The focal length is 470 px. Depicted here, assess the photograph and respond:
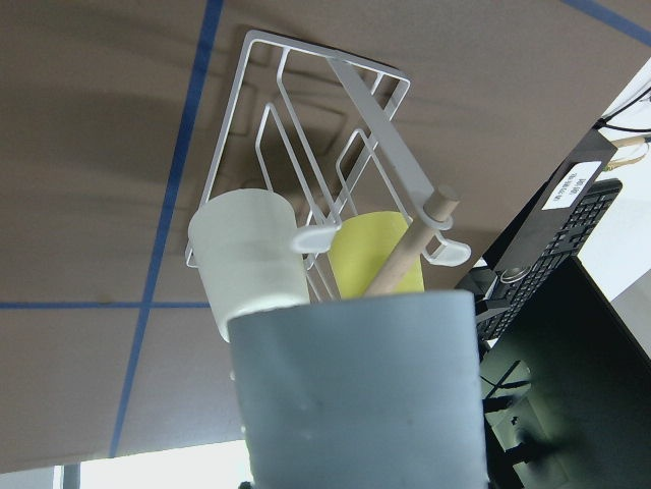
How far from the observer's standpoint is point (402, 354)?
0.330 ft

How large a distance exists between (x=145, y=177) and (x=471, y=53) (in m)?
0.281

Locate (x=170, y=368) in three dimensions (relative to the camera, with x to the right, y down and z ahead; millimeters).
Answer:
(-198, 159, 597)

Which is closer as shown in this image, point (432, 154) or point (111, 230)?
point (111, 230)

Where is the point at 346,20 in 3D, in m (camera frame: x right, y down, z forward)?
(0.014, -0.155, 0.329)

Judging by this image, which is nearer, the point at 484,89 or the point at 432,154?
the point at 484,89

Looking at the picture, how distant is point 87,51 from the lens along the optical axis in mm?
295

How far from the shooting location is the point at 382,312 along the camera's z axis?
0.333ft

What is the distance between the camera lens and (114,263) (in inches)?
17.14

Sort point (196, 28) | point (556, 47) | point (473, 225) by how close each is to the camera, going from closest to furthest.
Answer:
point (196, 28) < point (556, 47) < point (473, 225)

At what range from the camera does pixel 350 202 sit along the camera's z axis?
0.421m

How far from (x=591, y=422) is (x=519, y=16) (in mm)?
495

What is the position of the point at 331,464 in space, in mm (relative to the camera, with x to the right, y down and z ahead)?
(1, 49, 105)

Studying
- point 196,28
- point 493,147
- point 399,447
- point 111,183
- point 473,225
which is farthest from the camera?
point 473,225

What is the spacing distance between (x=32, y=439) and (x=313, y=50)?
0.627 meters

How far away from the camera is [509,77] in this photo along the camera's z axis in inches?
16.14

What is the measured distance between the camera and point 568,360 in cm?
62.5

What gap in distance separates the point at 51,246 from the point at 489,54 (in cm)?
40.0

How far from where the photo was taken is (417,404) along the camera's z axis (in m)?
0.102

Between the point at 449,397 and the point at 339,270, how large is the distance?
255 millimetres

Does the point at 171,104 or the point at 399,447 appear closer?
the point at 399,447

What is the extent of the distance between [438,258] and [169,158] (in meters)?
0.221

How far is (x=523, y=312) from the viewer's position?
703 millimetres
